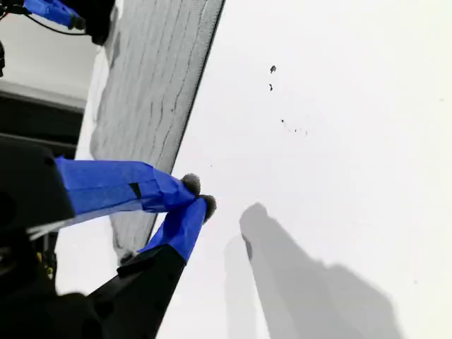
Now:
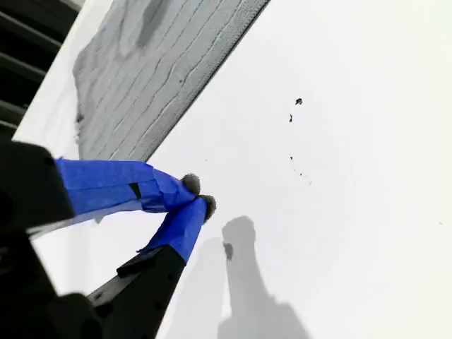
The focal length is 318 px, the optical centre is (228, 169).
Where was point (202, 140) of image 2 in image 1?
[203, 149]
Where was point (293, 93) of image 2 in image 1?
[266, 65]
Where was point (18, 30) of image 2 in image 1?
[45, 146]
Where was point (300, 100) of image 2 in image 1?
[274, 67]
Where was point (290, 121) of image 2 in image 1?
[271, 89]
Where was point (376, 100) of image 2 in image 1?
[338, 27]
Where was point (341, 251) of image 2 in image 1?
[357, 180]
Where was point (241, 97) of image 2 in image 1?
[224, 94]
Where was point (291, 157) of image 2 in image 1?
[282, 120]
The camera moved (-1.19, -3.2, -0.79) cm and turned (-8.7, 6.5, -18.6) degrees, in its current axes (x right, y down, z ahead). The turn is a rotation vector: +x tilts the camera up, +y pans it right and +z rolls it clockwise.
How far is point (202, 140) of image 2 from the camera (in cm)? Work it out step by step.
In image 1: (203, 149)
Lens distortion: small
Corrected for the turn = (203, 149) rotated by (8.7, -6.5, 18.6) degrees = (182, 87)
Parallax in y = 87 - 140 = -53 px
Pixels from centre = 87 - 169 = -82 px
Depth = (focal length * move down - pixels from centre * move ahead) / parallax = (318 * (-3.2) - (-82) * (-0.79)) / (-53) = (-1017.6 - 64.78) / (-53) = -1082.38 / (-53) = 20.4 cm
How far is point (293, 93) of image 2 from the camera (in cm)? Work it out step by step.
In image 1: (266, 65)
Lens distortion: small
Corrected for the turn = (266, 65) rotated by (8.7, -6.5, 18.6) degrees = (272, 24)
Parallax in y = 24 - 93 = -69 px
Pixels from centre = 24 - 169 = -145 px
Depth = (focal length * move down - pixels from centre * move ahead) / parallax = (318 * (-3.2) - (-145) * (-0.79)) / (-69) = (-1017.6 - 114.55) / (-69) = -1132.15 / (-69) = 16.4 cm
